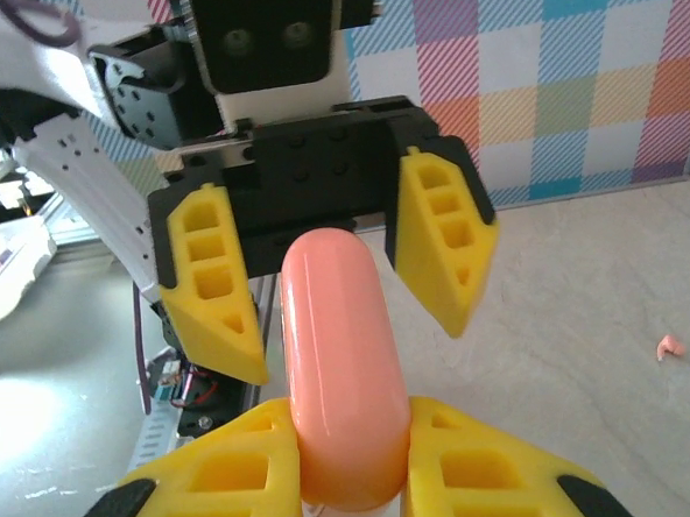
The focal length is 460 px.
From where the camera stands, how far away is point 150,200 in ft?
0.487

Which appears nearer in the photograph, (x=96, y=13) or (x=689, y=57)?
(x=96, y=13)

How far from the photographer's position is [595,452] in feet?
1.353

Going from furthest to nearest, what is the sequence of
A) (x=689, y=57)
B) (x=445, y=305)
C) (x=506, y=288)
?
(x=689, y=57) → (x=506, y=288) → (x=445, y=305)

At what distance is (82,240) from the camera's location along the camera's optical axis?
0.896 meters

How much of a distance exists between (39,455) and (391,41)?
0.684 metres

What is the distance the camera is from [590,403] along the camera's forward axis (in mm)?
449

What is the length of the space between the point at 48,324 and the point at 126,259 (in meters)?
0.378

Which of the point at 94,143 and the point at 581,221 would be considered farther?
the point at 581,221

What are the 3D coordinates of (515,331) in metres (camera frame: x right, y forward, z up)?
(0.200, 0.535, -0.085)

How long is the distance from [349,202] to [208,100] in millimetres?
122

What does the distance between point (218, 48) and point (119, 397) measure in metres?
0.551

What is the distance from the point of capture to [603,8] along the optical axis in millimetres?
618

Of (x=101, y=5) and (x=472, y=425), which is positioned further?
(x=101, y=5)

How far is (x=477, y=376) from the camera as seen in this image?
0.497 metres

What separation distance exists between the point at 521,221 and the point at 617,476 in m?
0.386

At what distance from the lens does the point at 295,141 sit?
6.77 inches

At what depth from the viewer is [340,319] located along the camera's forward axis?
85 millimetres

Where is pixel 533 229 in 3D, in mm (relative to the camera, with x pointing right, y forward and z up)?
(277, 670, 42)

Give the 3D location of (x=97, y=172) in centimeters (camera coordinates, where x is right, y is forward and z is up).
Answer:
(-22.4, 41.1, 7.7)

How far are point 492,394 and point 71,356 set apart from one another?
0.563 metres

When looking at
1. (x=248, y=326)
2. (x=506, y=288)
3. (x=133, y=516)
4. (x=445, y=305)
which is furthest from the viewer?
(x=506, y=288)

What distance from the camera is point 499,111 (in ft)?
2.308
